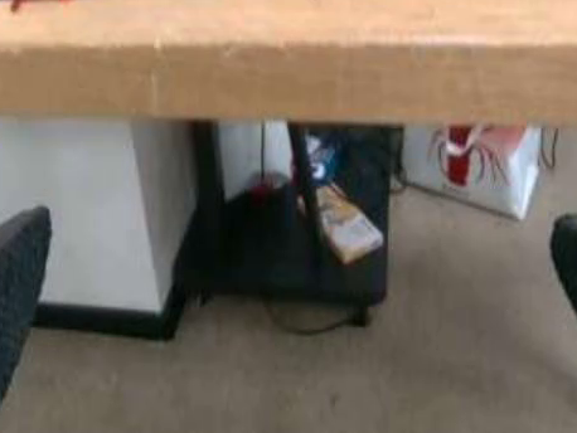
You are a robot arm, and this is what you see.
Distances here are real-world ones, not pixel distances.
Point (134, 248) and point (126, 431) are nine inches apart.
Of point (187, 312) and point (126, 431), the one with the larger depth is point (187, 312).
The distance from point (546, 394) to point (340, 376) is thirteen inches.
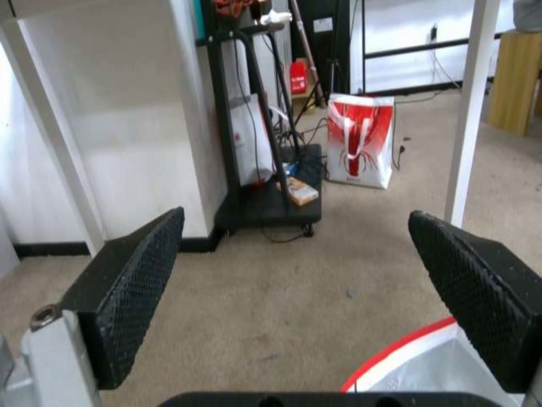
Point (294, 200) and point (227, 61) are eighteen inches apart.
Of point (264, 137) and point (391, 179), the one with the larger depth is point (391, 179).
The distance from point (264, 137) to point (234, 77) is eight inches.
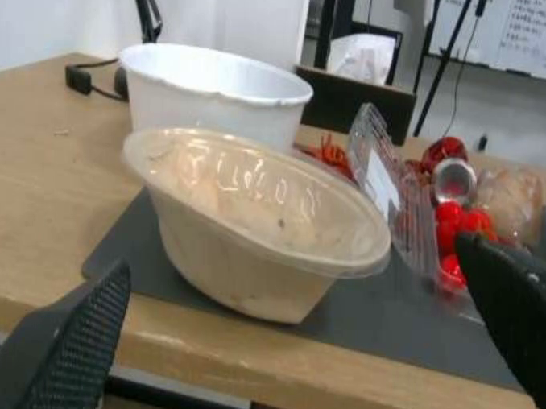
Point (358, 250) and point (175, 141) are seven inches apart.
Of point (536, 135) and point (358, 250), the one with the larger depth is point (536, 135).
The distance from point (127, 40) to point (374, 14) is seventy-six inches.
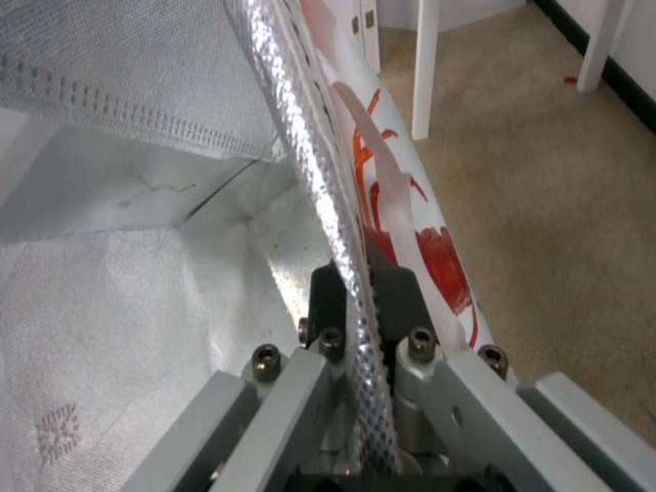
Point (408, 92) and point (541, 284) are twenty-six inches apart.
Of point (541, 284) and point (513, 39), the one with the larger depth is point (513, 39).
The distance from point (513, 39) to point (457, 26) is eight inches.
